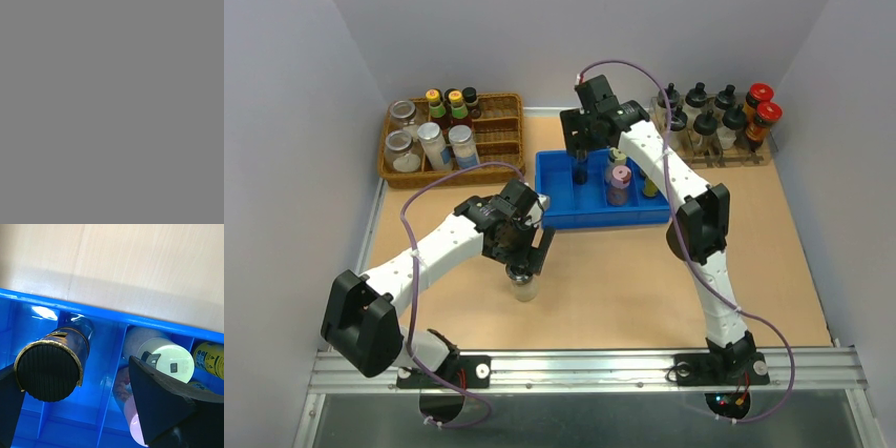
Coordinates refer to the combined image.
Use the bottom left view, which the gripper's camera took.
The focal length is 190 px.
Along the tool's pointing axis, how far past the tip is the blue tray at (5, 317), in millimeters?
approximately 108 mm
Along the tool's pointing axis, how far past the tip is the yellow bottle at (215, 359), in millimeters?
approximately 38 mm
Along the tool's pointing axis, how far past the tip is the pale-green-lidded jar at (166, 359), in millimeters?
approximately 12 mm
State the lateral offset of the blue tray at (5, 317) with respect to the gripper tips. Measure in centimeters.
left by 10.7 cm
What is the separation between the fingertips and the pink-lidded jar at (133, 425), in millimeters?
approximately 94 mm
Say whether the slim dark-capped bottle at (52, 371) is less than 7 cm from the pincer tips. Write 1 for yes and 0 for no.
1
